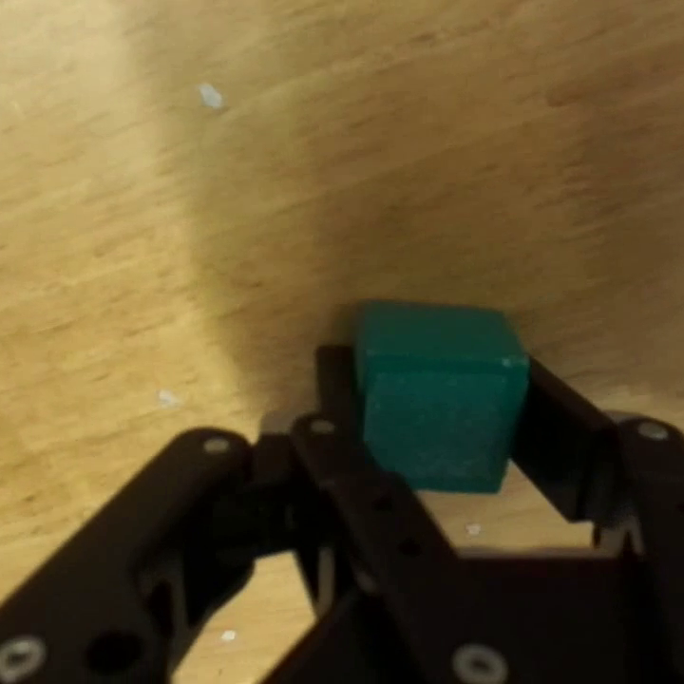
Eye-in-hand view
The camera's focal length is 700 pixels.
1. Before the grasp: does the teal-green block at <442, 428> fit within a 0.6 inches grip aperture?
no
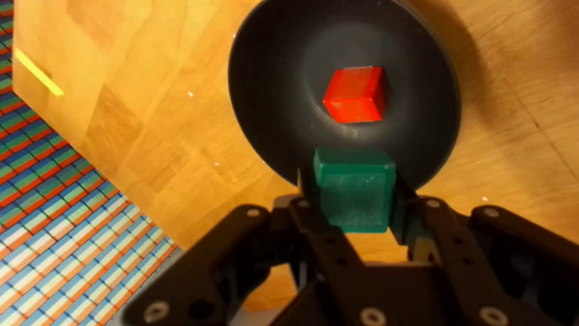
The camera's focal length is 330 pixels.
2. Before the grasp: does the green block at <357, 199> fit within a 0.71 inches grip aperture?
no
